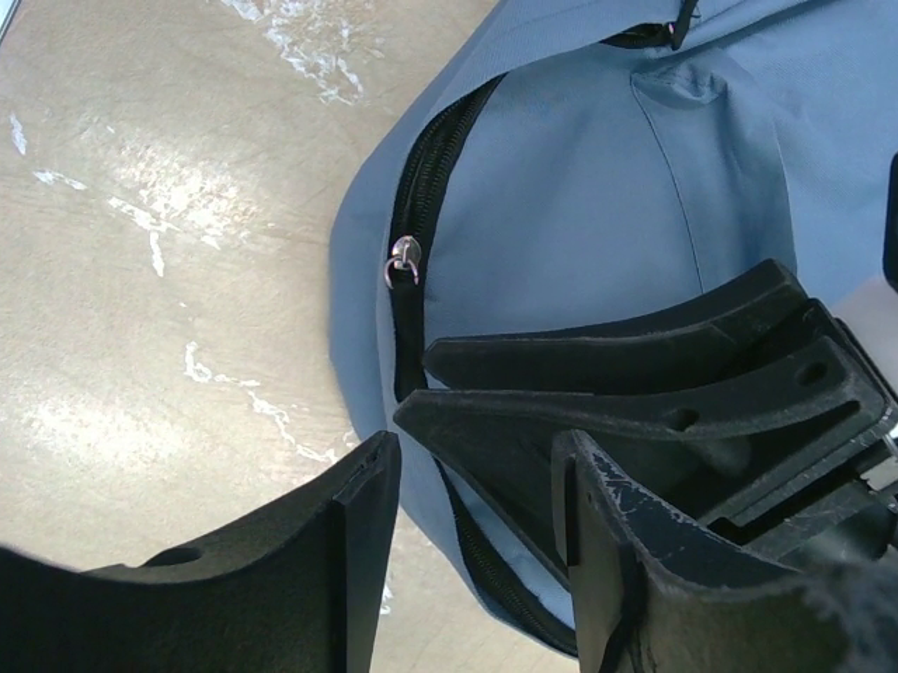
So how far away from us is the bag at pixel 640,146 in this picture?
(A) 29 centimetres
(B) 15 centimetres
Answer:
A
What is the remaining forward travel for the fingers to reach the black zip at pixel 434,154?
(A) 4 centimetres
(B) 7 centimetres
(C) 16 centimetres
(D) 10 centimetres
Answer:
D
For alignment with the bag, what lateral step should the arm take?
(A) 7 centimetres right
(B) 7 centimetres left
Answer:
A
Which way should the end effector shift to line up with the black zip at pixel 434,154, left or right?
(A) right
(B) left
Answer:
B
